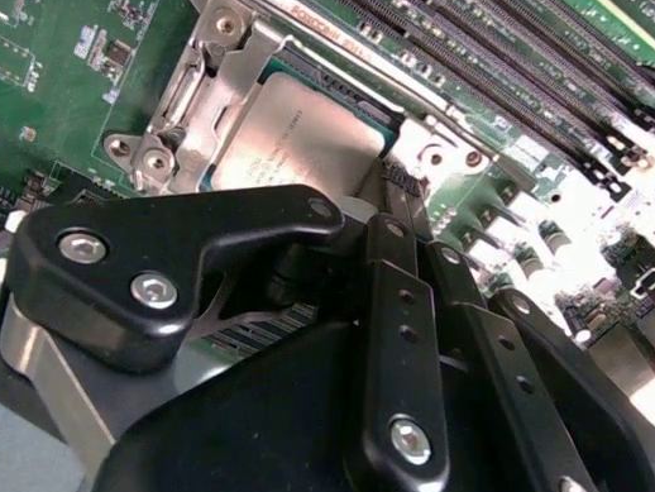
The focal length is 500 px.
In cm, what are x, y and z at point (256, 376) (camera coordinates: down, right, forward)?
(1.9, -1.0, 7.3)

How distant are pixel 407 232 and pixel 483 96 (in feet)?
0.17

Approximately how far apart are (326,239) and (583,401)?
0.06 m

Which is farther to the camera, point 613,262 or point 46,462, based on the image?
point 613,262

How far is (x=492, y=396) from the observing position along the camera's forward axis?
82mm

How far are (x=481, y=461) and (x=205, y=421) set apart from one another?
0.134 feet

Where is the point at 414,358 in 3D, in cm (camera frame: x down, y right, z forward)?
(1.8, 1.4, 7.9)

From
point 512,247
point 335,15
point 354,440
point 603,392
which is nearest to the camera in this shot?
point 354,440

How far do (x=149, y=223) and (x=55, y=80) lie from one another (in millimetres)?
90

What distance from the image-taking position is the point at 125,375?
0.07m

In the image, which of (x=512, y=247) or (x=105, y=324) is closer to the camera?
(x=105, y=324)

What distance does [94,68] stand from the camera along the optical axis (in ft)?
0.47

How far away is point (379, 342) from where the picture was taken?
0.08 m

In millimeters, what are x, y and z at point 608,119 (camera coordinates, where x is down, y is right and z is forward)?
(-37, 83, 142)

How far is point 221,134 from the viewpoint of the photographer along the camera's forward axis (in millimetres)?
145

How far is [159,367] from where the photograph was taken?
0.07 metres

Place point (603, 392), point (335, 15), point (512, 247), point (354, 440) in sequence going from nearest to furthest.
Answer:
point (354, 440) → point (603, 392) → point (335, 15) → point (512, 247)

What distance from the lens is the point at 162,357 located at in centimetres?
7.2

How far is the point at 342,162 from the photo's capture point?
14.7 cm

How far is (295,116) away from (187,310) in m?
0.08

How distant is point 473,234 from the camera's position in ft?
0.54

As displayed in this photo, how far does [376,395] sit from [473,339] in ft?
0.10

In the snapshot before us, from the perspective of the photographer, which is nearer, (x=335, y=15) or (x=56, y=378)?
(x=56, y=378)
